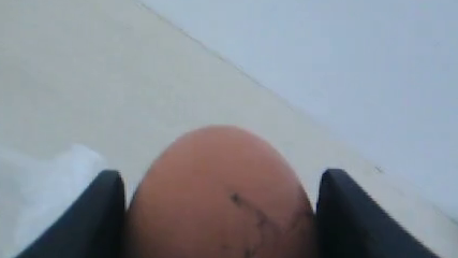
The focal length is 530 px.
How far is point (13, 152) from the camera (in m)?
0.36
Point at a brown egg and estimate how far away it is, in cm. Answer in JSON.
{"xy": [221, 245], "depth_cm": 9.4}
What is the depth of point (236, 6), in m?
0.54
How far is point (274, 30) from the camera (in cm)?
56.3
